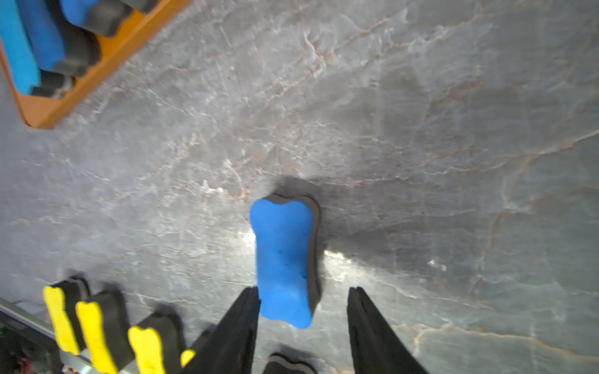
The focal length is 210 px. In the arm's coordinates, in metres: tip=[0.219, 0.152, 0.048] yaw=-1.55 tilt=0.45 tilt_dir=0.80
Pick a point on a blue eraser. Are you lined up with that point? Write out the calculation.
Blue eraser: at (284, 220)
Where the gripper would land: (315, 274)
Offset right in the picture ≈ -0.016 m
Offset up in the picture ≈ 0.028 m
Picture right, in the arm's axes = (cos(yaw), sin(yaw)) = (cos(-1.55), sin(-1.55)) = (0.021, -1.000)
Picture up, in the arm's axes = (-sin(yaw), cos(yaw)) = (1.000, 0.021)
Move = offset right * picture right + offset up * picture up = -0.016 * (0.021, -1.000) + 0.028 * (1.000, 0.021) = (0.028, 0.017) m
Target = tip + move = (0.219, 0.152) + (0.028, 0.017) = (0.247, 0.169) m
Length of the move = sqrt(0.028^2 + 0.017^2) = 0.033 m
Lined up (within 0.02 m)? 0.033 >= 0.02, so no
